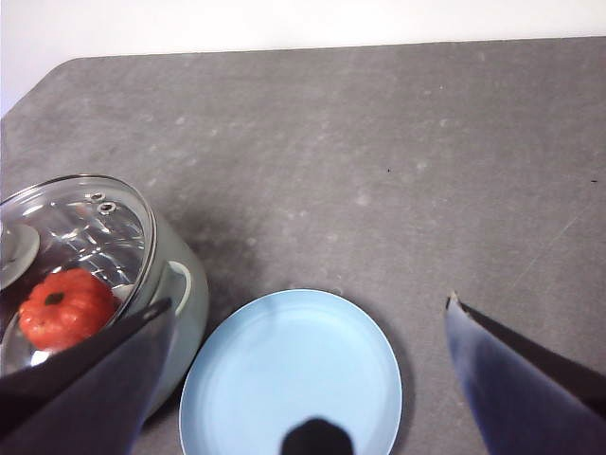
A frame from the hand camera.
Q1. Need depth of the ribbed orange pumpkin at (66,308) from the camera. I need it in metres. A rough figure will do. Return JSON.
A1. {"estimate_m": 0.38}

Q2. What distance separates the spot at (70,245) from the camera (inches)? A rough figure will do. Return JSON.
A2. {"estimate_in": 18}

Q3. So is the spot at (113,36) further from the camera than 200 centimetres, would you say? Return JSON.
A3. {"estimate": false}

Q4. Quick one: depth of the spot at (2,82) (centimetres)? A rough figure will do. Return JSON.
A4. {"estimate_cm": 106}

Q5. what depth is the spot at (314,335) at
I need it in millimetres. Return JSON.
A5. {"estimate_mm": 423}

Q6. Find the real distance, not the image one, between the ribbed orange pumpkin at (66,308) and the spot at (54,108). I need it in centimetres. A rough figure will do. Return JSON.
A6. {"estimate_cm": 60}

